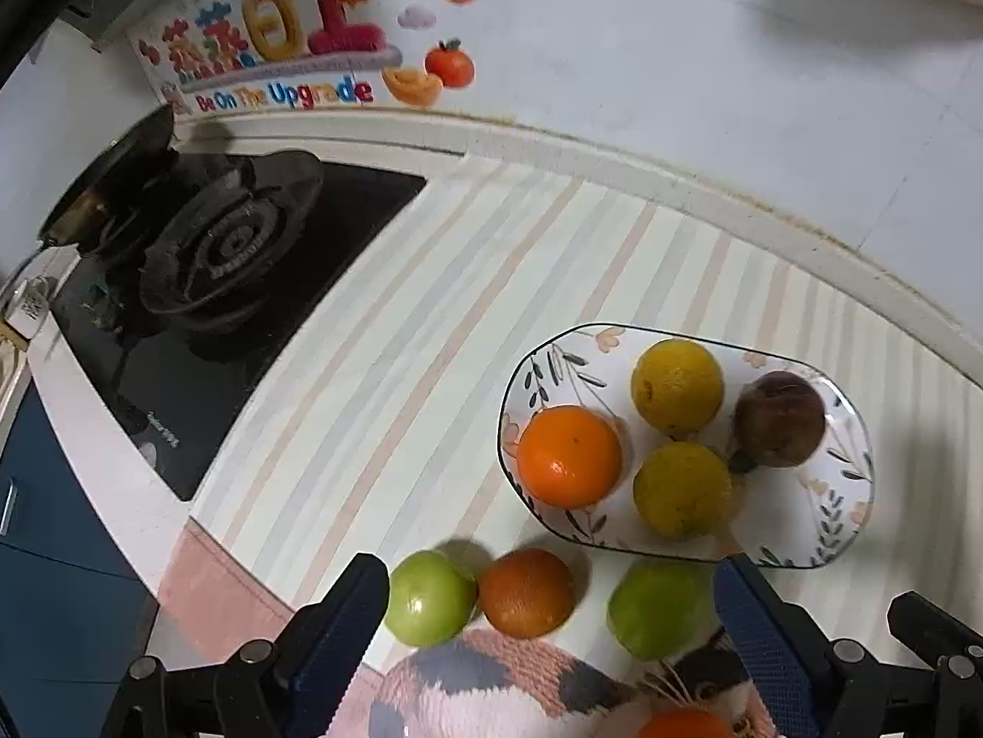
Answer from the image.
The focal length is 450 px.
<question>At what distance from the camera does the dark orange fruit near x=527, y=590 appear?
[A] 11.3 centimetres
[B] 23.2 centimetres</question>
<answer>B</answer>
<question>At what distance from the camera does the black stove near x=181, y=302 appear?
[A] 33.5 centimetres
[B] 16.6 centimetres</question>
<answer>A</answer>
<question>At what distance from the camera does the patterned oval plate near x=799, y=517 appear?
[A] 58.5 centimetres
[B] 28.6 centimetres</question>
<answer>B</answer>
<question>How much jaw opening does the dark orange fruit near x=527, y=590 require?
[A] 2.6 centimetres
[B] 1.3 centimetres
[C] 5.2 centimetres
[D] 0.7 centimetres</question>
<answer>C</answer>
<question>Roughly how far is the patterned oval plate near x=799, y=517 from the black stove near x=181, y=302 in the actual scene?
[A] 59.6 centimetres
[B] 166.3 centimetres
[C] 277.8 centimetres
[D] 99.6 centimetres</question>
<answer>A</answer>
